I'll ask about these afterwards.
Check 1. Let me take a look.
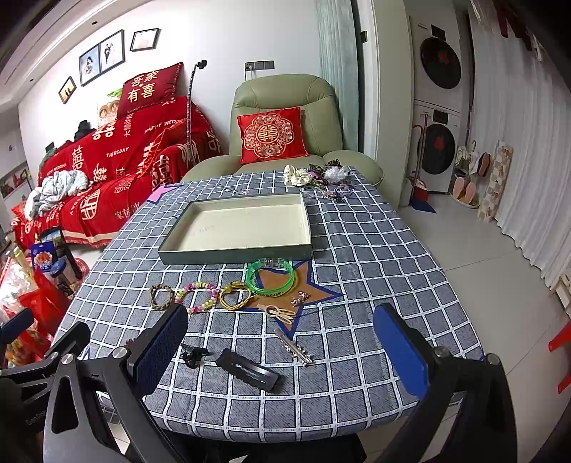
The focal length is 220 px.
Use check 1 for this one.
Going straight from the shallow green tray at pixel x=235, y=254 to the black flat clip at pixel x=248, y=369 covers 0.198 m.
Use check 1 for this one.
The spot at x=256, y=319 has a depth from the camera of 0.293 m.
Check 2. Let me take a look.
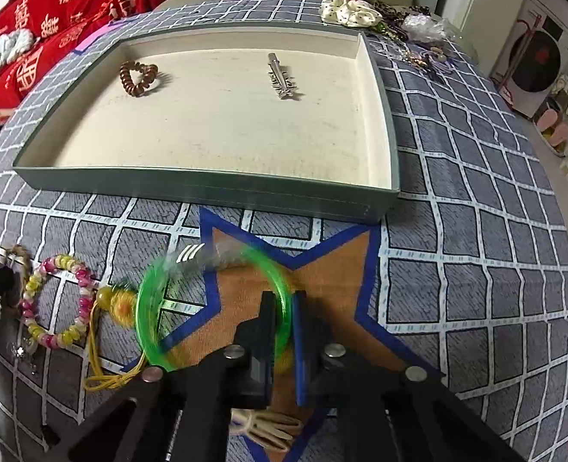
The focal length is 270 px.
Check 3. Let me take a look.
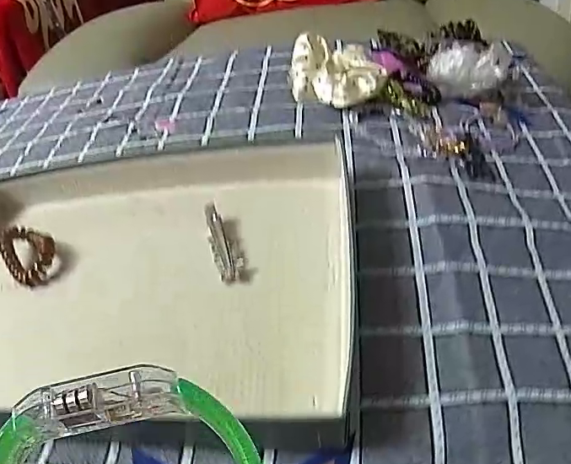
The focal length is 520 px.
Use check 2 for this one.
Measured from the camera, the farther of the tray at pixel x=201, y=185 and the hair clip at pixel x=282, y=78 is the hair clip.
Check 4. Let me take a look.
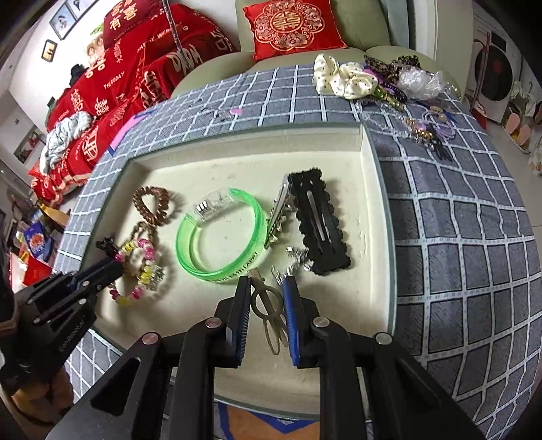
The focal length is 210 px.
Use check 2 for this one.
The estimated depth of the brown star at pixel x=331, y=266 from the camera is 0.137 m.
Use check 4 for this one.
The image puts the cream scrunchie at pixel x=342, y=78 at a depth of 0.198 m.
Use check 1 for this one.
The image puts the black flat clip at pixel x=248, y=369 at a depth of 0.229 m.
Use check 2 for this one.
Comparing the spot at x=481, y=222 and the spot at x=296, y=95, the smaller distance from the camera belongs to the spot at x=481, y=222.
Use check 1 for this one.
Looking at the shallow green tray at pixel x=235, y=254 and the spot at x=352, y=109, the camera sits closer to the shallow green tray at pixel x=235, y=254.
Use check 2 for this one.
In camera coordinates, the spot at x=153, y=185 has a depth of 0.135 m.
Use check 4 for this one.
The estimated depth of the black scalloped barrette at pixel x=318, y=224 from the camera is 0.145 m.
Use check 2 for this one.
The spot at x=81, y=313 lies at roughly 0.113 m from the camera.
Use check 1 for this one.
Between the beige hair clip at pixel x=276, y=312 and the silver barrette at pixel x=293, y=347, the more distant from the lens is the beige hair clip.
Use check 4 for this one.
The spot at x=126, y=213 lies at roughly 0.224 m from the camera.
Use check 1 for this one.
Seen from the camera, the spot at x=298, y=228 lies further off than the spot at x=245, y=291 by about 0.122 m.
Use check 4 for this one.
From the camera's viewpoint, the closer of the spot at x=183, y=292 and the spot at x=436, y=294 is the spot at x=436, y=294.
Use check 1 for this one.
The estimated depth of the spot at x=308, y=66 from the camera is 1.468 m.
